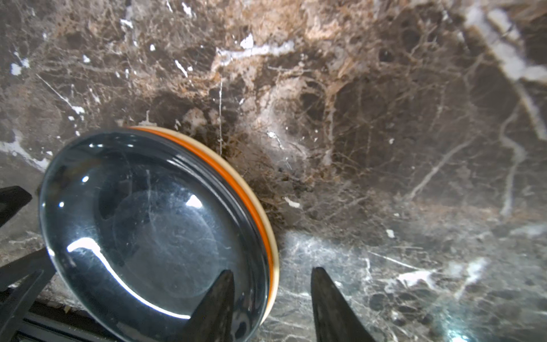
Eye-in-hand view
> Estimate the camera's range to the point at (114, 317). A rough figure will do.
The depth is 138 mm.
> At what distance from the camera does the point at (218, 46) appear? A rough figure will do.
Close to 103 mm.
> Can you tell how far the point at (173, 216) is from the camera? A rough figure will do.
Its depth is about 123 mm.
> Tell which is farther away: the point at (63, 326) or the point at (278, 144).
It's the point at (63, 326).
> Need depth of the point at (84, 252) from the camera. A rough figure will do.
Depth: 134 mm.
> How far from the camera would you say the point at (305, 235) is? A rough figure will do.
It's about 121 mm away.
